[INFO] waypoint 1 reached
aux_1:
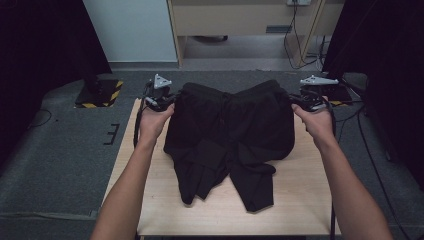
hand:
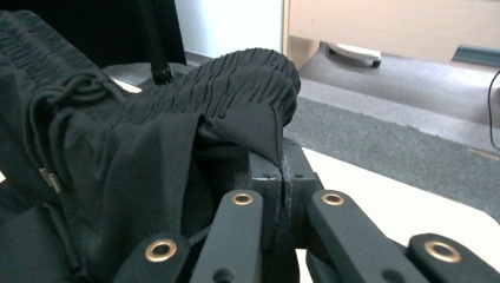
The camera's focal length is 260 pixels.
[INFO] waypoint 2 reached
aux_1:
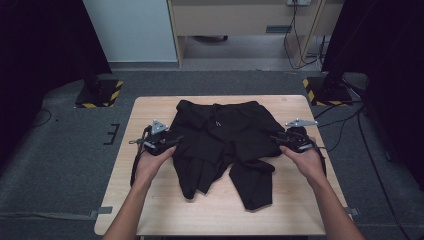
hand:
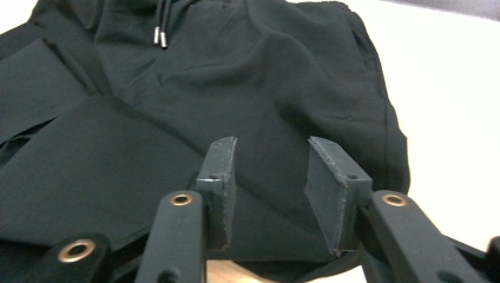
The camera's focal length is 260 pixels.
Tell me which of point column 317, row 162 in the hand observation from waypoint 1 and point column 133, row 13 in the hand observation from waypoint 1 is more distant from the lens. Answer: Point column 133, row 13 in the hand observation from waypoint 1
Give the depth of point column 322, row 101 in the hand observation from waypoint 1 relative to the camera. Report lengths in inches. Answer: 57.8 inches
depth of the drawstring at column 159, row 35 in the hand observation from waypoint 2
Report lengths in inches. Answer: 11.3 inches
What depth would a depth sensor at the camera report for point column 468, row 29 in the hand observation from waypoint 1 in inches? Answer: 38.8 inches
